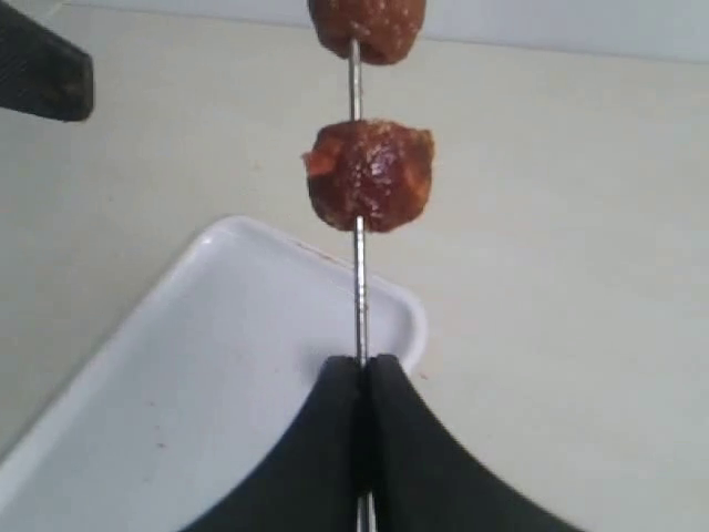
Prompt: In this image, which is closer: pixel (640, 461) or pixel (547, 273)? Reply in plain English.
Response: I'd say pixel (640, 461).

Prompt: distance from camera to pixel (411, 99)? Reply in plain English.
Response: It's 0.403 m away.

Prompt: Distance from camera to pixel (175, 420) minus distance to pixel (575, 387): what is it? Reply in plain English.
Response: The gap is 0.068 m.

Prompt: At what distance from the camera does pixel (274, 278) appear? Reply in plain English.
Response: Close to 0.353 m.

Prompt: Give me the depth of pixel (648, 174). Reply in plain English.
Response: Looks like 0.296 m.

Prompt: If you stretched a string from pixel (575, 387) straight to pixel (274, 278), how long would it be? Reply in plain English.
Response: Best guess: 0.188 m.

